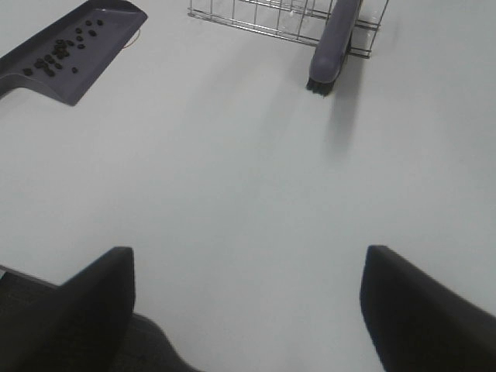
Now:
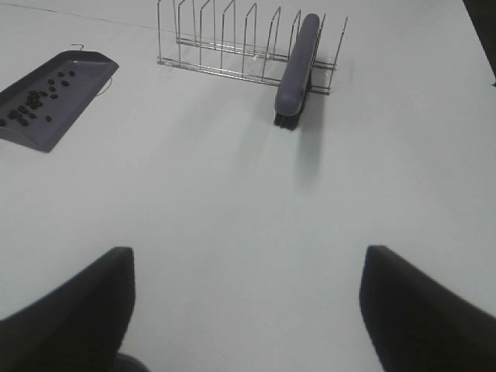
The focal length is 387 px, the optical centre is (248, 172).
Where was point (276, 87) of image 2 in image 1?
[313, 48]
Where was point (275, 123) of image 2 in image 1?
[307, 87]
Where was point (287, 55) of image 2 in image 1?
[328, 12]
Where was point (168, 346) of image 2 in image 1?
[182, 312]
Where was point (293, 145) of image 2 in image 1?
[324, 113]
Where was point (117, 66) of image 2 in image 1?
[146, 16]
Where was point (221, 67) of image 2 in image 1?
[254, 22]
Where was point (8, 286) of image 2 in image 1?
[29, 239]
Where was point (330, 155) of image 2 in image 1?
[364, 126]
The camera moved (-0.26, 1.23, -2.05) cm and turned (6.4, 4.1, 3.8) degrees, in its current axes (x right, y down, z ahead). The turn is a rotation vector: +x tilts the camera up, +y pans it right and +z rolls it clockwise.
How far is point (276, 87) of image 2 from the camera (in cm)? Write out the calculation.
Same point in image 1: (313, 48)
Lens distortion: small
With the camera's turn undone = (313, 48) rotated by (-6.4, -4.1, -3.8) degrees = (277, 92)
Parallax in y = 92 - 87 = 5 px, too small to triangulate
Depth ≈ 63.8 cm
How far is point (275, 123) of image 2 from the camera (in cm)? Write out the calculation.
Same point in image 1: (307, 87)
Lens distortion: small
With the camera's turn undone = (307, 87) rotated by (-6.4, -4.1, -3.8) degrees = (274, 129)
Parallax in y = 129 - 123 = 6 px, too small to triangulate
Depth ≈ 57.4 cm
